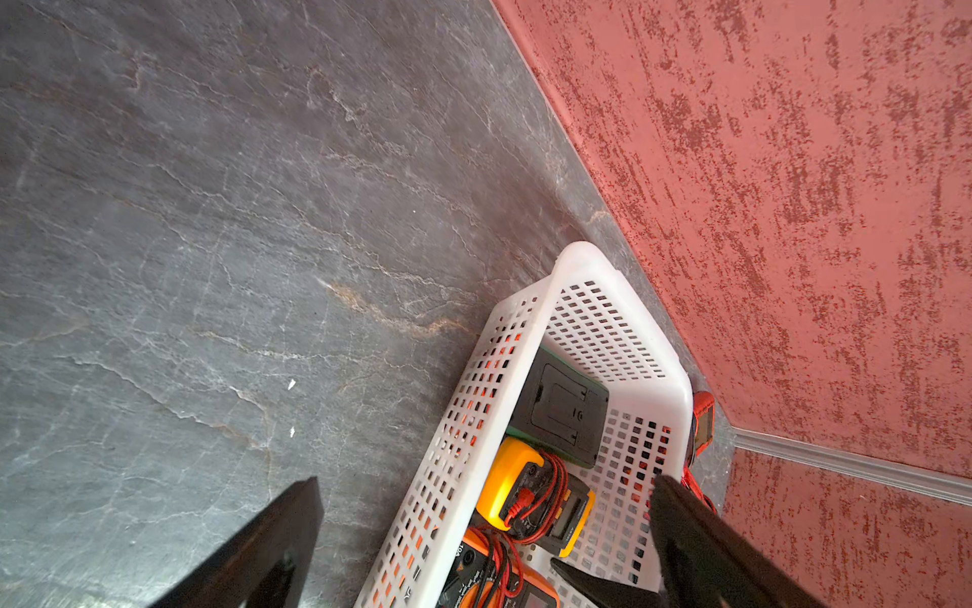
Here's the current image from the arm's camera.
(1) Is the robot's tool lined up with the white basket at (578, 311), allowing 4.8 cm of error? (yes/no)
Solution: no
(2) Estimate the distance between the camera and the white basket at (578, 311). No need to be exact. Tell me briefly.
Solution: It's roughly 31 cm from the lens.
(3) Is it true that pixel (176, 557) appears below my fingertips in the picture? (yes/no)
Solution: Yes.
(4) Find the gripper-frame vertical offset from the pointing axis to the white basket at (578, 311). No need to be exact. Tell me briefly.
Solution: It's 6 cm down.
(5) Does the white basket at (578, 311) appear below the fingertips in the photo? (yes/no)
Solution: No.
